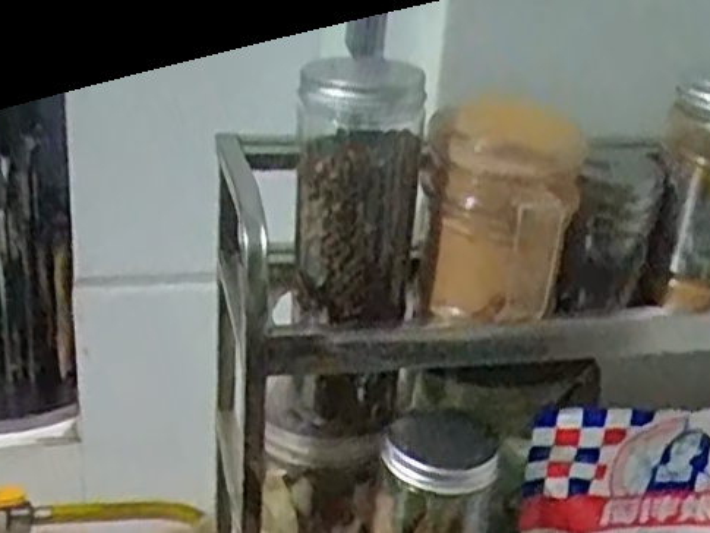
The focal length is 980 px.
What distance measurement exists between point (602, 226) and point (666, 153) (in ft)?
0.156

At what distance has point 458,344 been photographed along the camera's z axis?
44.6 cm

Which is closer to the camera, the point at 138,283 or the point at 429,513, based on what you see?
the point at 429,513

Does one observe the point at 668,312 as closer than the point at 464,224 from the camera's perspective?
No

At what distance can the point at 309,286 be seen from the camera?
449 millimetres

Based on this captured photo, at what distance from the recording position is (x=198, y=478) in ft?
3.638

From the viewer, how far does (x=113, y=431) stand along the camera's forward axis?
1022 millimetres

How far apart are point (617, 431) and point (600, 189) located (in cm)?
11.6

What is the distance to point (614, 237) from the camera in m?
0.479

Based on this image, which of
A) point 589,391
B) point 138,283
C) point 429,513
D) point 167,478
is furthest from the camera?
point 167,478

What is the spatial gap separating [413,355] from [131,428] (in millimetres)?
655

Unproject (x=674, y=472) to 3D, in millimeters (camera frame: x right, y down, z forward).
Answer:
(159, 102, 484)

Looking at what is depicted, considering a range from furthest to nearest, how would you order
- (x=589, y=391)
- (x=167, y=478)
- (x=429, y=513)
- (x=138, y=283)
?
(x=167, y=478), (x=138, y=283), (x=589, y=391), (x=429, y=513)

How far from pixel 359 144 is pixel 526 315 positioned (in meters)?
0.102

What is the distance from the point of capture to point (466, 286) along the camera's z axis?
0.454m

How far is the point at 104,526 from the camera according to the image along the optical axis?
2.756 ft

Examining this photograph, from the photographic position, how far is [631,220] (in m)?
0.472

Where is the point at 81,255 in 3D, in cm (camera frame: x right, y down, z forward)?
(-21.0, -0.8, 76.0)

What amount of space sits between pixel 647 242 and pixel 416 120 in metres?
0.142

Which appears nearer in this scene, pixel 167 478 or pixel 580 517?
pixel 580 517

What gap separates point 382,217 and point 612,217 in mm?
124

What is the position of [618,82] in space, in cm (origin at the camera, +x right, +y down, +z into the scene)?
(12.4, -8.7, 45.9)

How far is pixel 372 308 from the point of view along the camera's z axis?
45.4cm
